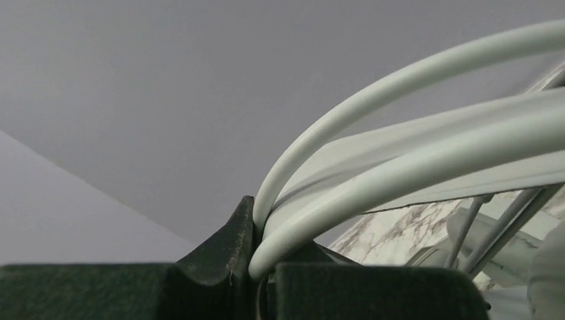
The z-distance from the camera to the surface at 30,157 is 74.8 centimetres.
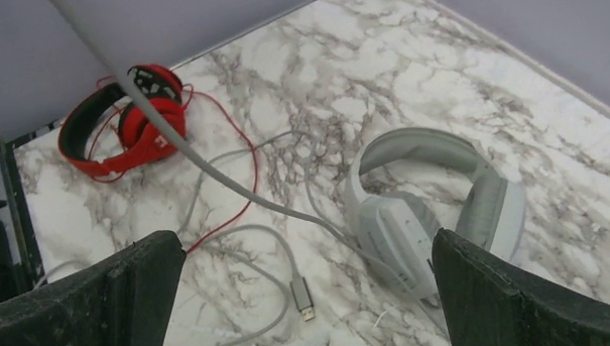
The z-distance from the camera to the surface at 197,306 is 49.0 centimetres.
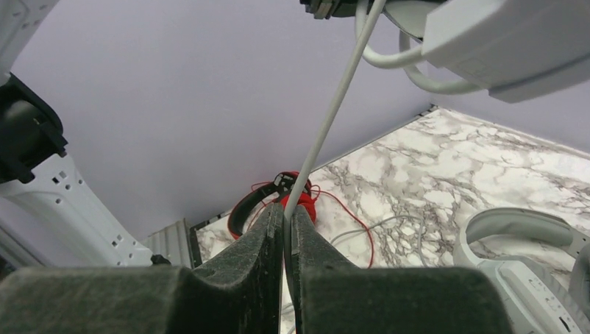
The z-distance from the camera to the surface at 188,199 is 76.0 centimetres.
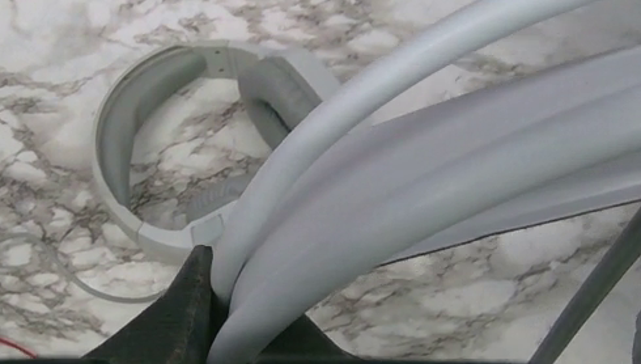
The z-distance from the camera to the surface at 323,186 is 10.1 centimetres.
